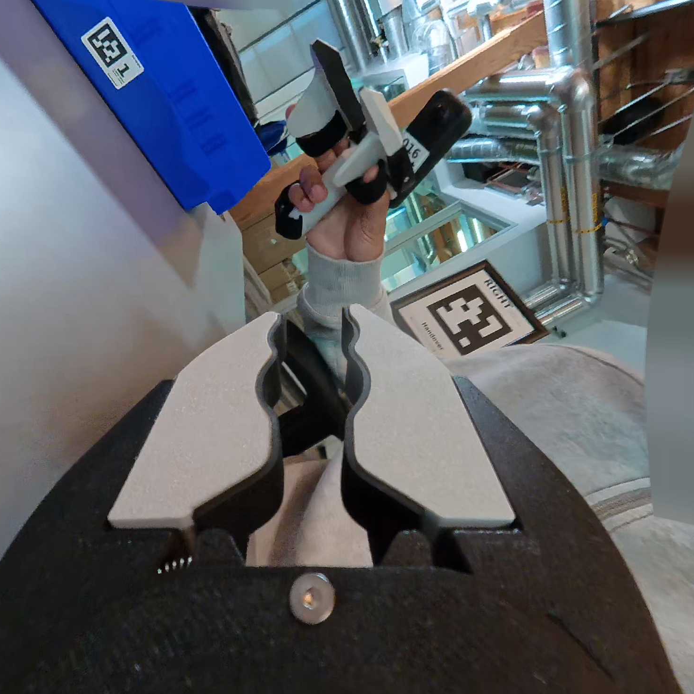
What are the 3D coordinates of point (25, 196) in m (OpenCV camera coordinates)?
(-0.144, -0.068, 0.157)

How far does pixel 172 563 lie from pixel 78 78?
0.38 meters

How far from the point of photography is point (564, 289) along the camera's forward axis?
321.4 centimetres

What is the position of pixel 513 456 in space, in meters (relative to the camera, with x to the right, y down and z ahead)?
(0.032, 0.021, 0.077)

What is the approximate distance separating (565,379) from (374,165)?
23.7 centimetres

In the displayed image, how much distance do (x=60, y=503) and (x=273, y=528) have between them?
0.734ft

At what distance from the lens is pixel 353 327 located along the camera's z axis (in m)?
0.12

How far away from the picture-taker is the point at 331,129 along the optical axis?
322mm

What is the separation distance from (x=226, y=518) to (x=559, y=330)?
11.751 ft

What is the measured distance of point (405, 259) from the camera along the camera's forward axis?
494.4 centimetres

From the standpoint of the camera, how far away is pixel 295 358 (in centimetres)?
42.5

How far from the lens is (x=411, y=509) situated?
0.07 m

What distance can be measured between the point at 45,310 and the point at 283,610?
0.15 metres

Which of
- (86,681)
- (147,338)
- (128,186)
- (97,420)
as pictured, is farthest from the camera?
(128,186)

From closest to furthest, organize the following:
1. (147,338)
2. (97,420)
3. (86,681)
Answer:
(86,681), (97,420), (147,338)

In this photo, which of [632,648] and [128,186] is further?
[128,186]

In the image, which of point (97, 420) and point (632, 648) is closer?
point (632, 648)

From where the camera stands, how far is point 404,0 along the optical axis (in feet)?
12.75

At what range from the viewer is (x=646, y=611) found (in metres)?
0.06

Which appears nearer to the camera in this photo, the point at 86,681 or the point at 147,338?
the point at 86,681

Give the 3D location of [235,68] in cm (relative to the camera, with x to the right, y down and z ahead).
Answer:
(-42.4, -105.5, 137.9)

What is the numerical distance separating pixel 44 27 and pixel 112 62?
47mm

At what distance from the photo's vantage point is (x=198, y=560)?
5.6cm
